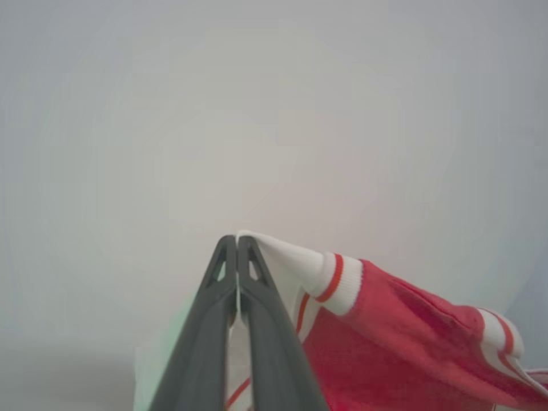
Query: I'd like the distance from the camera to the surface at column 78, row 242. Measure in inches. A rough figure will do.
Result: around 9 in
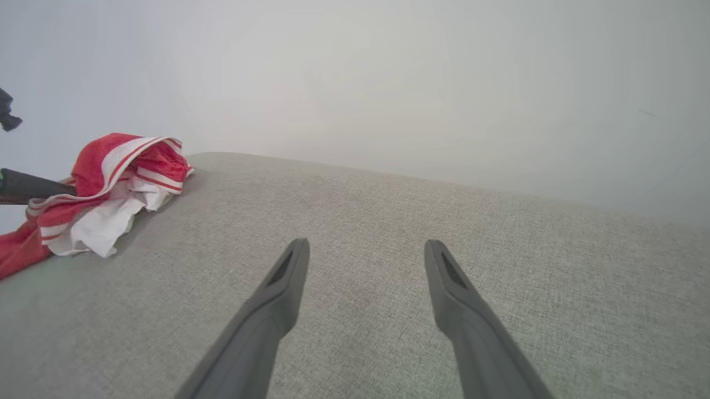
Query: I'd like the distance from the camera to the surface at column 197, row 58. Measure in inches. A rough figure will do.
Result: around 26 in
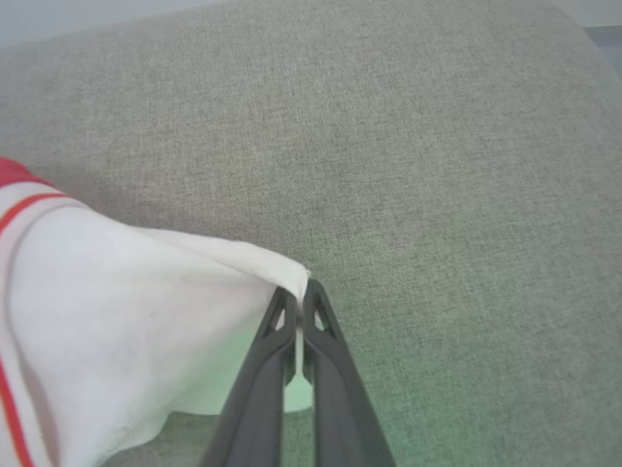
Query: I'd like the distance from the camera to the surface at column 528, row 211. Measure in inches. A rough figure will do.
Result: around 6 in
